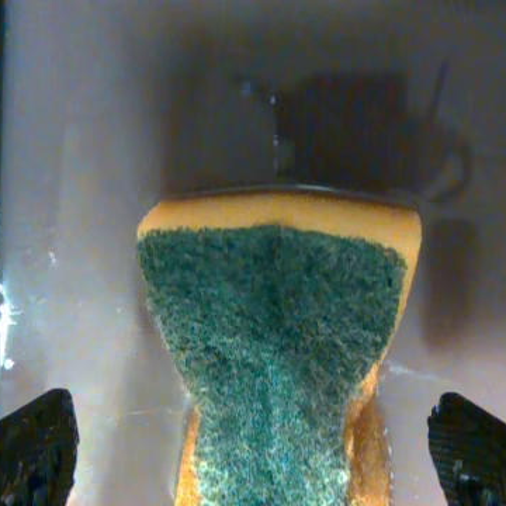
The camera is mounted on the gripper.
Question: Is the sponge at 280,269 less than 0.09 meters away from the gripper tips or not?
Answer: Yes

